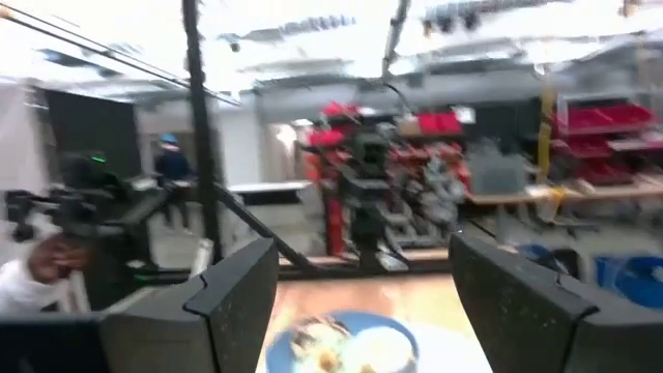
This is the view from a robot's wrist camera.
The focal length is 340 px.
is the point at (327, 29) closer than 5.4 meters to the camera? yep
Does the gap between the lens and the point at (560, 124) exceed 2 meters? yep
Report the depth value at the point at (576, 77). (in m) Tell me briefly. 3.67 meters from the camera.
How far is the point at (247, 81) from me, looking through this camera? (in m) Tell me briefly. Roughly 4.36 meters.
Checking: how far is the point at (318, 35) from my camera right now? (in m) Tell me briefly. About 3.80 meters.
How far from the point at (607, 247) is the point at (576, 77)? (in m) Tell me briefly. 1.94 meters
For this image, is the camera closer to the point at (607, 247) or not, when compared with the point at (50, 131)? nope
